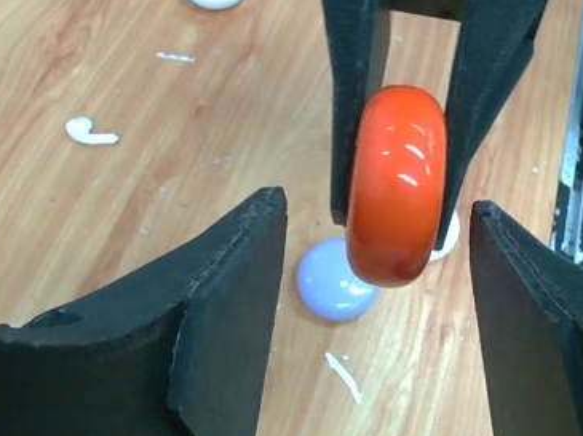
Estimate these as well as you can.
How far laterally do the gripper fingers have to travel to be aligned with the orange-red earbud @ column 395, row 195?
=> Right 0.5 centimetres.
